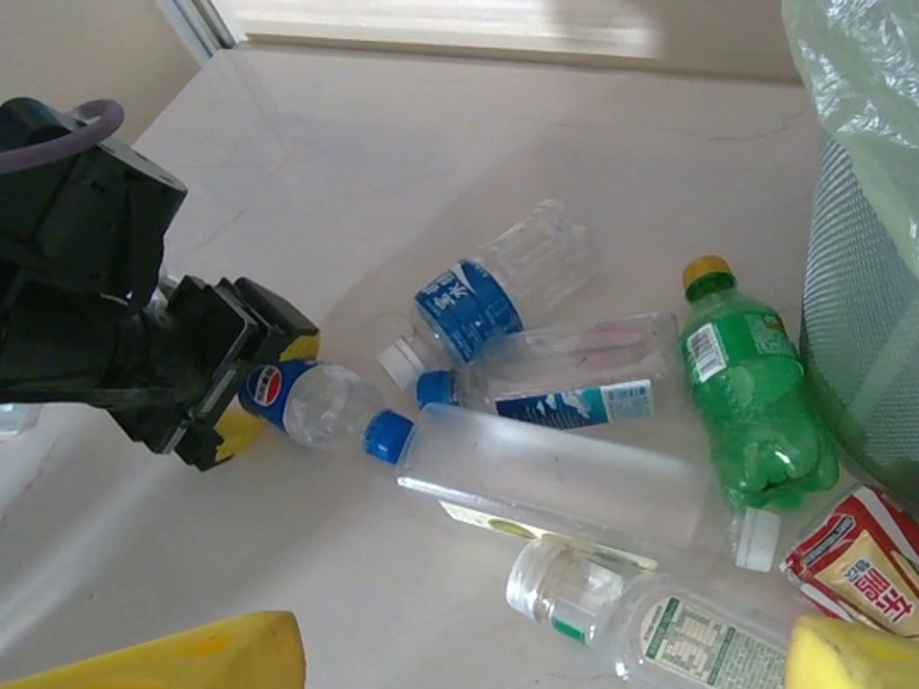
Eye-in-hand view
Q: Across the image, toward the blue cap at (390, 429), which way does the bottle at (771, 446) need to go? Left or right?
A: left
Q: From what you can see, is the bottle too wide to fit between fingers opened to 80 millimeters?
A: no
